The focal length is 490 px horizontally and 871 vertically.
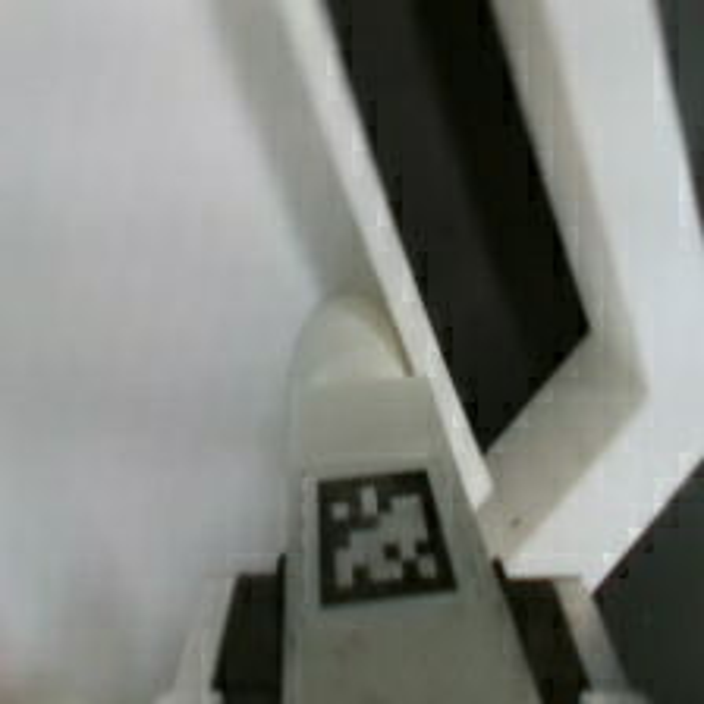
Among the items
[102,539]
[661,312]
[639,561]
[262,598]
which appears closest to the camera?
[262,598]

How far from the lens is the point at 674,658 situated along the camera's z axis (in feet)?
0.609

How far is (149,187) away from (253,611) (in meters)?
0.082

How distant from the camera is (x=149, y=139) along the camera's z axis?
0.426 feet

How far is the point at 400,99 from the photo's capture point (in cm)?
13.5

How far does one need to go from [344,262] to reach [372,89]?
28mm

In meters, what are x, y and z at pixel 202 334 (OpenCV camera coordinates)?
(-0.044, -0.002, 0.141)

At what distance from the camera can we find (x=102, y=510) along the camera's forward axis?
0.147 metres

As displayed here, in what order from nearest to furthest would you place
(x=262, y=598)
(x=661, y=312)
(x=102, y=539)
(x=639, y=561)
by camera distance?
1. (x=262, y=598)
2. (x=661, y=312)
3. (x=102, y=539)
4. (x=639, y=561)

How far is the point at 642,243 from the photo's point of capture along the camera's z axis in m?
0.121

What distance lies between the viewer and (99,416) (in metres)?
0.142

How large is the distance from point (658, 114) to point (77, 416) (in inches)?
6.18

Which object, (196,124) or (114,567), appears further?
(114,567)

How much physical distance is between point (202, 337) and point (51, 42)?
2.16 inches

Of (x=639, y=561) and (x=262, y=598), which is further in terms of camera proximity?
(x=639, y=561)

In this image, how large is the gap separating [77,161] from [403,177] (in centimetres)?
8.6

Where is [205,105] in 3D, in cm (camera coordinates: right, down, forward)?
(-3.9, -3.5, 13.0)

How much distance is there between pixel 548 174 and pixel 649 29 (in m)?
0.035

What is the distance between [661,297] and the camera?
0.124 metres

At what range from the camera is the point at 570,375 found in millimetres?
152

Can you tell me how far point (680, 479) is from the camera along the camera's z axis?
0.134 meters

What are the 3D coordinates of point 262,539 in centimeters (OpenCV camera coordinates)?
(-2.9, 3.4, 15.4)
